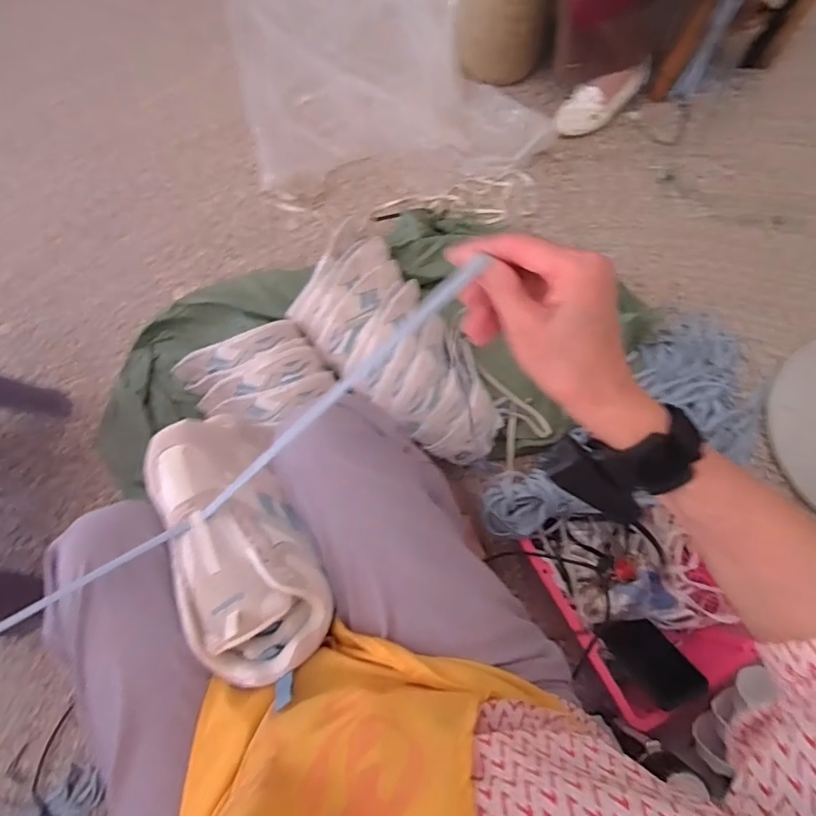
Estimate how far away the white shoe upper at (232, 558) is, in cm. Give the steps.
Edges: (187, 420), (274, 682)
Physical size ≈ 24.7 cm
Size in pixels = √((274 − 187)² + (682 − 420)²) = 276 px
Focal length ≈ 510 px
Depth = focal length × physical size / size in pixels = 510 × 24.7 / 276 = 45.6 cm
